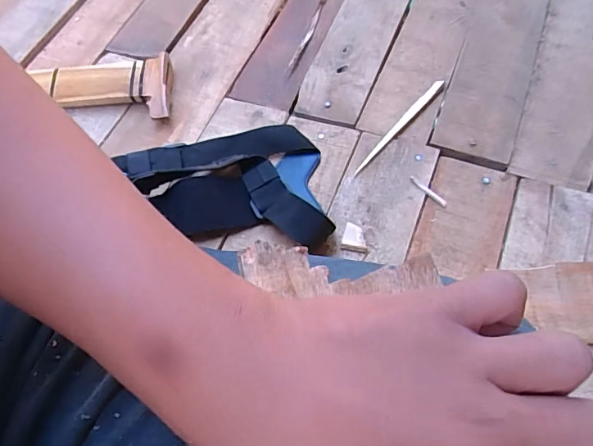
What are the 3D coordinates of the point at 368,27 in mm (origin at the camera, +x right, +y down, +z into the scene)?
(97, -261, 621)

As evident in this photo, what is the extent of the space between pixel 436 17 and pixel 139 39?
408 mm

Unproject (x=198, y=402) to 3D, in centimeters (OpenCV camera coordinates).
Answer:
(-3.0, 5.6, 14.4)

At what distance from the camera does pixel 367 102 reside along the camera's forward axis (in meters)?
0.571

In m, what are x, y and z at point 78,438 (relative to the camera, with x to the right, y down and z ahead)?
(-0.101, 0.100, 0.216)

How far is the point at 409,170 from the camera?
20.25 inches

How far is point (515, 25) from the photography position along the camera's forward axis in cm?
61.2

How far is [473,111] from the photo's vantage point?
547mm

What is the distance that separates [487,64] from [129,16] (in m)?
0.499

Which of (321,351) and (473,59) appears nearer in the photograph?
(321,351)

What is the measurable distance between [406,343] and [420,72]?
1.644 feet

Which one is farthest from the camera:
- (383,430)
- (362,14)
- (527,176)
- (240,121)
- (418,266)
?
(362,14)

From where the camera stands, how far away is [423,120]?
546 mm

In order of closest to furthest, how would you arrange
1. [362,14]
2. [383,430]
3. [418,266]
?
[383,430], [418,266], [362,14]

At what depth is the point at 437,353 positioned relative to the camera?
15.6 cm

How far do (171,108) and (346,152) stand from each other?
23.4cm

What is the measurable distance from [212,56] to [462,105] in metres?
0.331

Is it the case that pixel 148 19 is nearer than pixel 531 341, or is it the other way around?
pixel 531 341

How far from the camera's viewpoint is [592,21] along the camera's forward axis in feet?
2.004

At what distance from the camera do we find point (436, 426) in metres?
0.142

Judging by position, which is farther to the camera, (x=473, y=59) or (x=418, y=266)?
(x=473, y=59)

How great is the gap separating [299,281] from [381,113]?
409 mm

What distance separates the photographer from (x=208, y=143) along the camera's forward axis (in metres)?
0.546
